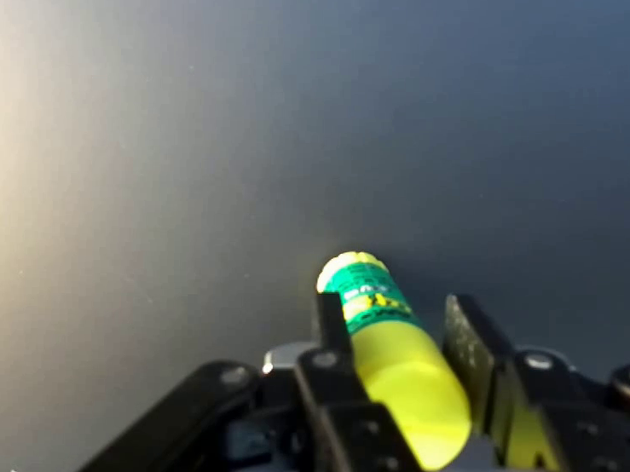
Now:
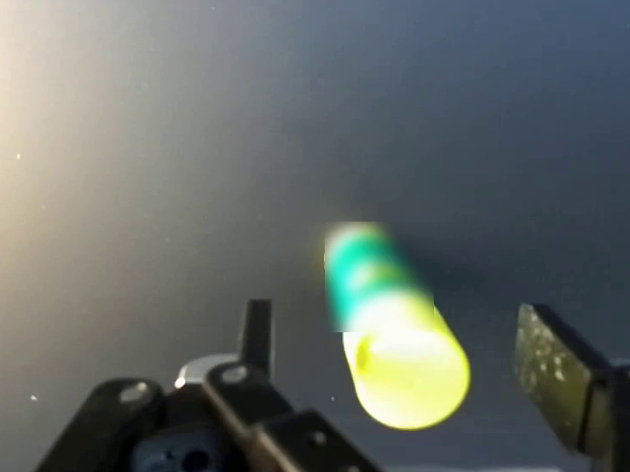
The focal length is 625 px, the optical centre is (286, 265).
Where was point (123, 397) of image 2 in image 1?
on the gripper
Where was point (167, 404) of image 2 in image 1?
on the gripper
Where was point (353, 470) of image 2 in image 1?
on the gripper
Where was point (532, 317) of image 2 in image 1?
on the gripper
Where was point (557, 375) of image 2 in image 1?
on the gripper
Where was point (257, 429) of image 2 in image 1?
on the gripper
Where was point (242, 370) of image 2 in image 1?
on the gripper
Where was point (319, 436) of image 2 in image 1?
on the gripper
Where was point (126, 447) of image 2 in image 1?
on the gripper
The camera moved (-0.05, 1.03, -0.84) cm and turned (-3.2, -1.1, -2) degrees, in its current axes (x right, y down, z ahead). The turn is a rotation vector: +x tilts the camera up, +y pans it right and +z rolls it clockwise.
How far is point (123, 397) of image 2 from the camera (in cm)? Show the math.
In image 1: it moves with the camera, so can't triangulate
Depth by eye ~ 11.0 cm
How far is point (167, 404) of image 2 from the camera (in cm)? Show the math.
In image 1: it moves with the camera, so can't triangulate
Depth by eye ~ 11.9 cm
